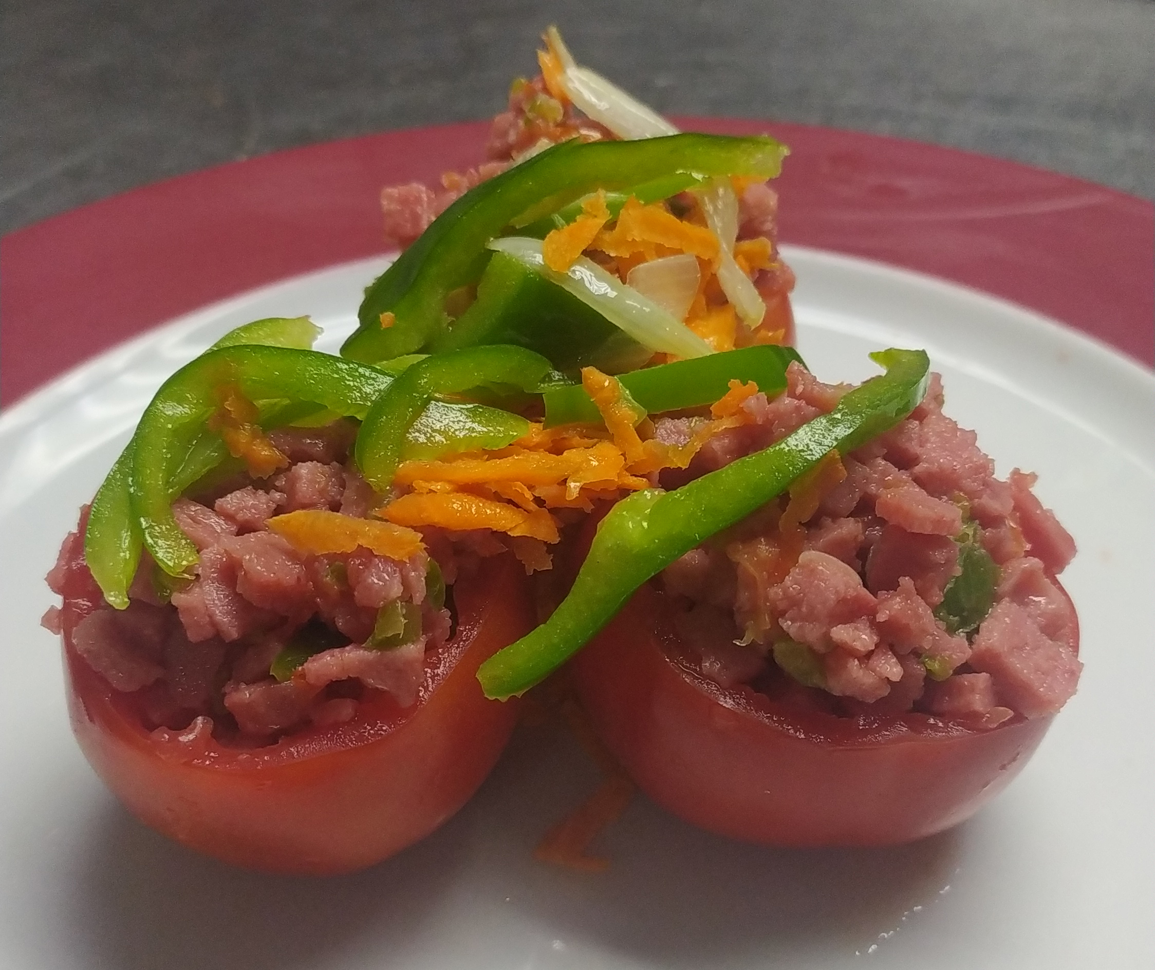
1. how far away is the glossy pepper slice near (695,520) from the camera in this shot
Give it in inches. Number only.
7.8
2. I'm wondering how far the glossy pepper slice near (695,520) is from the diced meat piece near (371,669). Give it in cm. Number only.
4.2
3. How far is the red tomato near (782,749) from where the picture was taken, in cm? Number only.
20.2
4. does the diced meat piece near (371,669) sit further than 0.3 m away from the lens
Nope
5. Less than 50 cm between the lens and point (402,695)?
Yep
